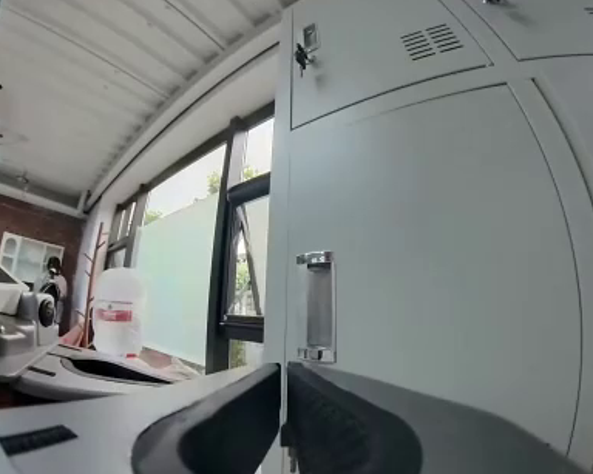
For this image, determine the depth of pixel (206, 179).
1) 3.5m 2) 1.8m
2)
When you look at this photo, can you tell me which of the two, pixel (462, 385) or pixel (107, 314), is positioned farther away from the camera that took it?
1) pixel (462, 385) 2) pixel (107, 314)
2)
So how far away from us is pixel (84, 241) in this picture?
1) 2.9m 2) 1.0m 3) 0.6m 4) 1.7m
1)
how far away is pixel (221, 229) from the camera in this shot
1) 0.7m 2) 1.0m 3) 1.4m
3)
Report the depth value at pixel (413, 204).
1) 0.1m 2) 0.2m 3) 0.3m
2)
